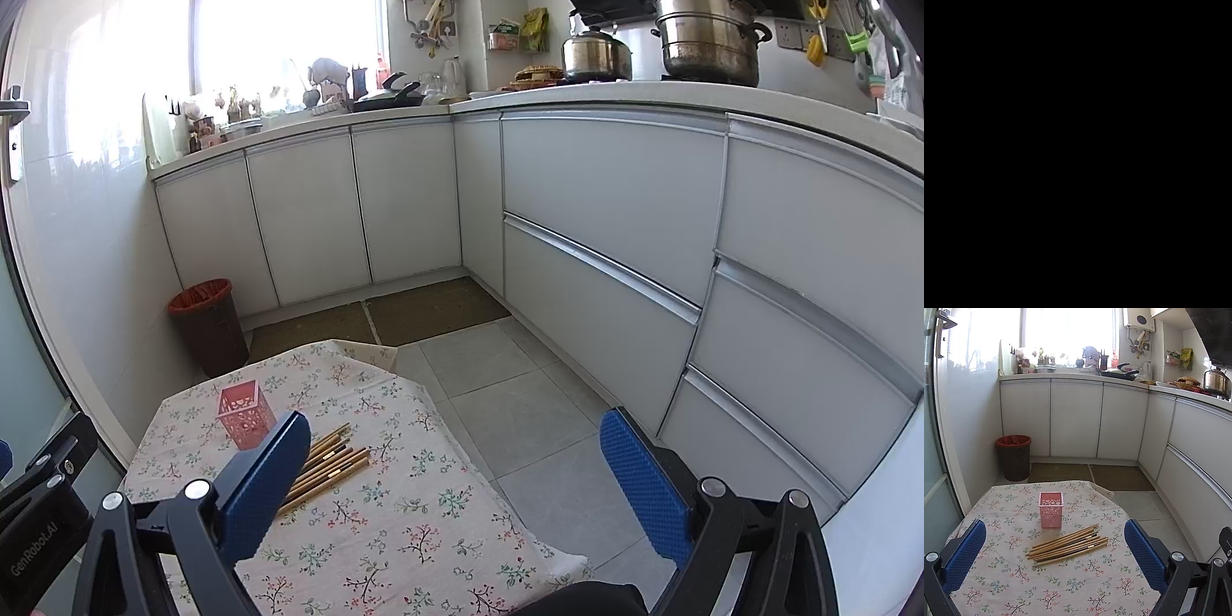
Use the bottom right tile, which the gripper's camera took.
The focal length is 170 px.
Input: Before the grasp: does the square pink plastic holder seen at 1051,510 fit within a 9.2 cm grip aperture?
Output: Yes
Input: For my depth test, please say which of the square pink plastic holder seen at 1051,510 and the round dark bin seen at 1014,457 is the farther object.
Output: round dark bin
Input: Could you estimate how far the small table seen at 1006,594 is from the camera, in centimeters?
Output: 33.8
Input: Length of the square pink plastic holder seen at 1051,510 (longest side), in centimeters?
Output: 12.4
